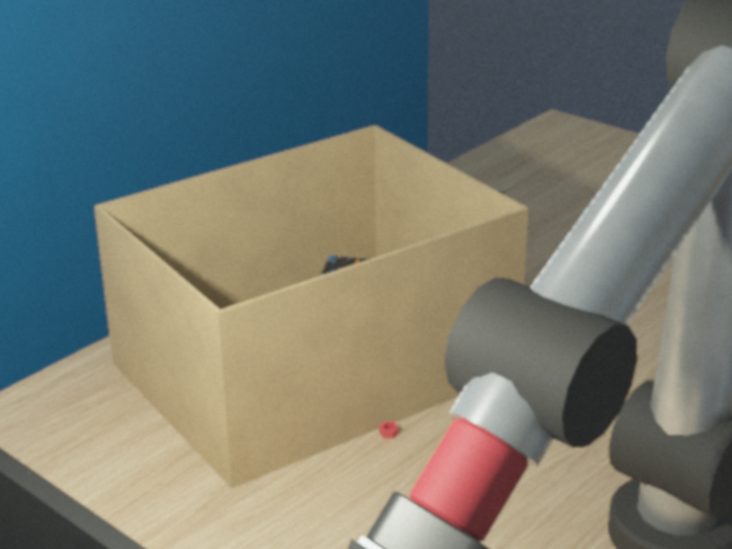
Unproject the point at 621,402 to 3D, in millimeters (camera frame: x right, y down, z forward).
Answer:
(192, 97, 1033)

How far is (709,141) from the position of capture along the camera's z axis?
1075 millimetres

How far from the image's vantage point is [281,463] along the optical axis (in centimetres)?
146.7

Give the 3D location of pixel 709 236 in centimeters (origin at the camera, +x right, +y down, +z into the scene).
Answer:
(29.7, -3.4, 118.9)

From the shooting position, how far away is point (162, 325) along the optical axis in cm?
147.3

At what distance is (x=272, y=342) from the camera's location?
1.388 meters

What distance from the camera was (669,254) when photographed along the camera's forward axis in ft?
3.459

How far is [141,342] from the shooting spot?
1.546 m

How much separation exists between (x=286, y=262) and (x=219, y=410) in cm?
38.2

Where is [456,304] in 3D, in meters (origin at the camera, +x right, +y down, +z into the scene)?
(0.102, 0.034, 1.525)

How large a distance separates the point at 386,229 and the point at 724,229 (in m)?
0.670

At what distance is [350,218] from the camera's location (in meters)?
1.779

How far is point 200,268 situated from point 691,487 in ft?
2.226

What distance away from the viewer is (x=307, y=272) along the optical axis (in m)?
1.774

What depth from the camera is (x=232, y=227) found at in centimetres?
167.3
